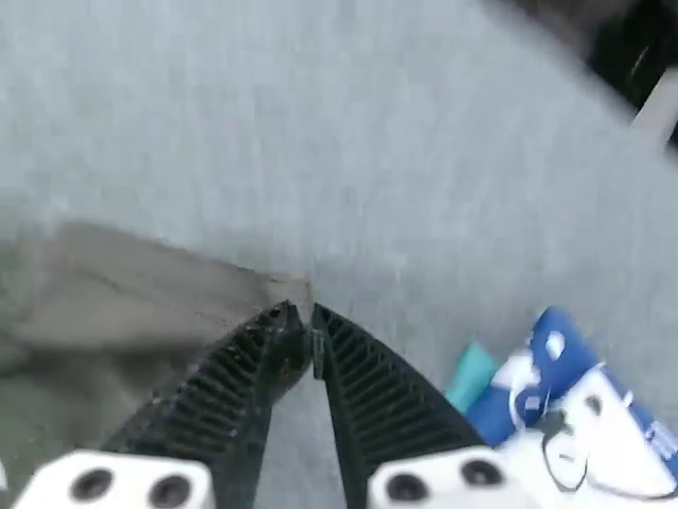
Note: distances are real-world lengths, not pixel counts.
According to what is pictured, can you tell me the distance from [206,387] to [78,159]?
0.191 m

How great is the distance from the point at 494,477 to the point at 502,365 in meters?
0.186

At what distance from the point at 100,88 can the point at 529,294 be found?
25.4cm

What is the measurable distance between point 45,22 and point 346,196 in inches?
7.03

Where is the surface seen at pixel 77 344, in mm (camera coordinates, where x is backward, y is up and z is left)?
(-215, -43, 113)

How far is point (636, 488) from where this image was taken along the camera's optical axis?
0.223 m

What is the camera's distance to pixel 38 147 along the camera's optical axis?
0.242 m

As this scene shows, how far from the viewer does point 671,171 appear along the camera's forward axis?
0.296 metres

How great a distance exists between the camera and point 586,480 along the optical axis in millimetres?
217

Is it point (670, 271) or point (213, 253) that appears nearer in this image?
point (213, 253)

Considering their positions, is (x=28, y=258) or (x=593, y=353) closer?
(x=28, y=258)

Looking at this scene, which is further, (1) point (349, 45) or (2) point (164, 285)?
(1) point (349, 45)

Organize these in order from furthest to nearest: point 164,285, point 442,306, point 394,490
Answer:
point 442,306 → point 164,285 → point 394,490

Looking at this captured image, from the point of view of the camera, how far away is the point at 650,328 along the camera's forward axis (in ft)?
0.938

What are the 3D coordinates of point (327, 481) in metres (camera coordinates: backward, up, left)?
(-0.243, -0.118, 0.003)

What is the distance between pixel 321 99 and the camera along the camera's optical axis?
260 millimetres

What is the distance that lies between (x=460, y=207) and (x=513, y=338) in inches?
3.09

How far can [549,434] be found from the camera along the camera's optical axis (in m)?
0.220

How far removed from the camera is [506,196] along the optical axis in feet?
0.900

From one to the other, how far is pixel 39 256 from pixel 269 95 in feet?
0.454

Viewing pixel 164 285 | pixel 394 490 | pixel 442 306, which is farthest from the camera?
pixel 442 306

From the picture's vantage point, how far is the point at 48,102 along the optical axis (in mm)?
244

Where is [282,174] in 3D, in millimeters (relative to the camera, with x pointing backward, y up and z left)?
(-252, 39, 27)
